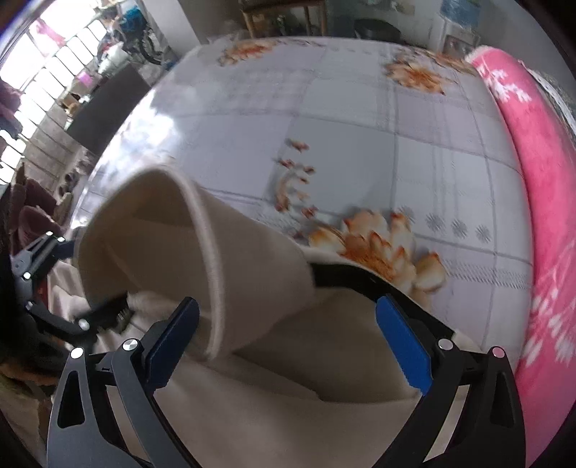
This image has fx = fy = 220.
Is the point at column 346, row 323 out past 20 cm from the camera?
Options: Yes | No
No
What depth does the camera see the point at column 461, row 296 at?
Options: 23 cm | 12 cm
12 cm
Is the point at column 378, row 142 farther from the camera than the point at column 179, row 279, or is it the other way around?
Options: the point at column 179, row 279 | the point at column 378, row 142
the point at column 378, row 142
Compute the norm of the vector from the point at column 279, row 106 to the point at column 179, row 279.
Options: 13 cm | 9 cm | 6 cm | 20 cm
20 cm
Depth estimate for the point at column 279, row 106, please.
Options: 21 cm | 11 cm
21 cm
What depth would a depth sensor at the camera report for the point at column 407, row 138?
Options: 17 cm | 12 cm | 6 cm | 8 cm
17 cm
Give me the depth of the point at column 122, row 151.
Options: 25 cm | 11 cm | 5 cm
25 cm
